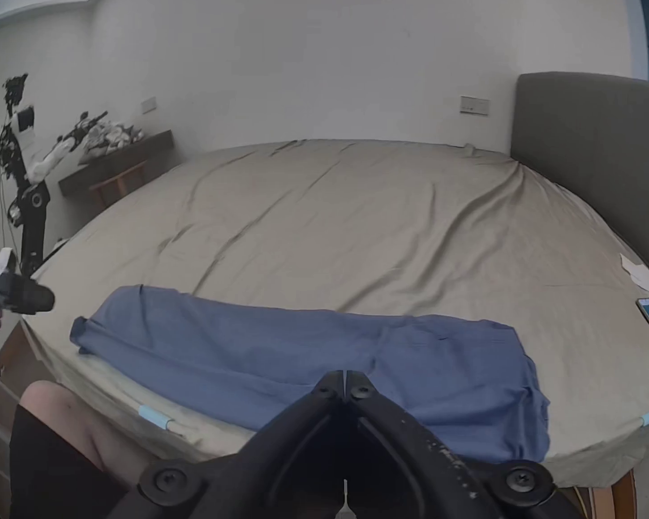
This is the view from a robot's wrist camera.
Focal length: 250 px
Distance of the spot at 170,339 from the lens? roughly 0.315 m
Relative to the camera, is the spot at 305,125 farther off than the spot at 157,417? yes
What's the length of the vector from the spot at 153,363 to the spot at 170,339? roughly 0.046 m
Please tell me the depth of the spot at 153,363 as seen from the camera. roughly 0.279 m
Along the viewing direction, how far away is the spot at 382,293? roughly 0.361 m
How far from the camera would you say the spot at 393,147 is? roughly 1.136 m
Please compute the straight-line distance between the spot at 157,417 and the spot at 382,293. roughly 0.342 m
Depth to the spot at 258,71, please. roughly 1.197 m
